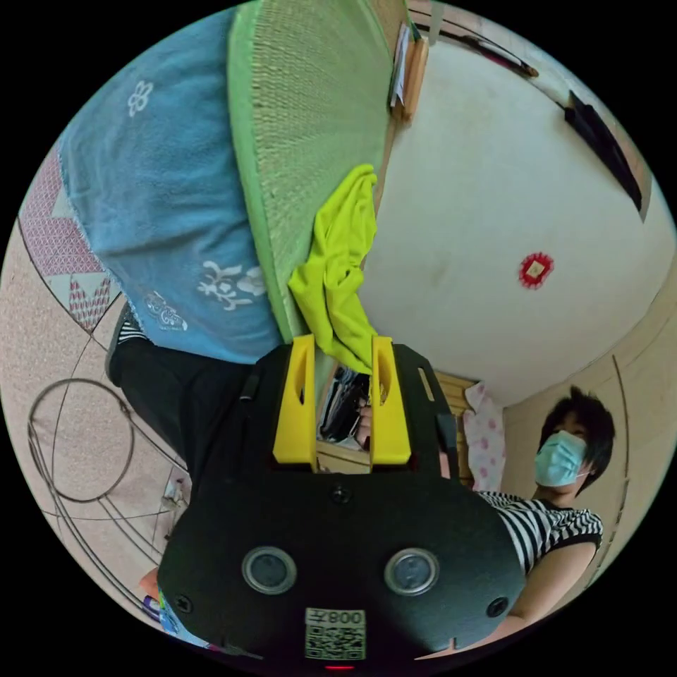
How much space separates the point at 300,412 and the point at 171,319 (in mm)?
254

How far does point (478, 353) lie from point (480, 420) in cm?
77.5

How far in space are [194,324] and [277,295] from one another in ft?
0.472

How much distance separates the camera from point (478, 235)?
834 millimetres

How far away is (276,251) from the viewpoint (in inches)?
4.71

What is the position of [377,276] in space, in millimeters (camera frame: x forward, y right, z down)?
(1305, 256, -469)

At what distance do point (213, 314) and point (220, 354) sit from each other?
0.292ft

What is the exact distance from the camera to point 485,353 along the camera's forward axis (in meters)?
1.592

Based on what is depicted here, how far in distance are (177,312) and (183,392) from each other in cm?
10.5

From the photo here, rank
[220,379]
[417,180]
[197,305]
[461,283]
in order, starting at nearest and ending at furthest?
[197,305], [220,379], [417,180], [461,283]

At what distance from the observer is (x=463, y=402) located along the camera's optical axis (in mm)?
1867

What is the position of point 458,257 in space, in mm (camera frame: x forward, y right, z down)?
(996, 703, -516)

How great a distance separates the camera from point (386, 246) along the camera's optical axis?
1.101m

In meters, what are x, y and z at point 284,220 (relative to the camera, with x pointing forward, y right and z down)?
(0.117, -0.038, -0.084)

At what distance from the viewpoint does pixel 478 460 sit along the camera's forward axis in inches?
58.26

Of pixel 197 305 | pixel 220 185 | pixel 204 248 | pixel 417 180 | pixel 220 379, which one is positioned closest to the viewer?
pixel 220 185

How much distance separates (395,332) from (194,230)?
173.3cm

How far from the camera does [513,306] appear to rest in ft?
3.572

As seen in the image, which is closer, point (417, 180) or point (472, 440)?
point (417, 180)

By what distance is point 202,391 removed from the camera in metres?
0.218

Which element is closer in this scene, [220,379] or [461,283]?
[220,379]

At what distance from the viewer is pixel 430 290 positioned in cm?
126.5

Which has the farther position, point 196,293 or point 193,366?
point 193,366
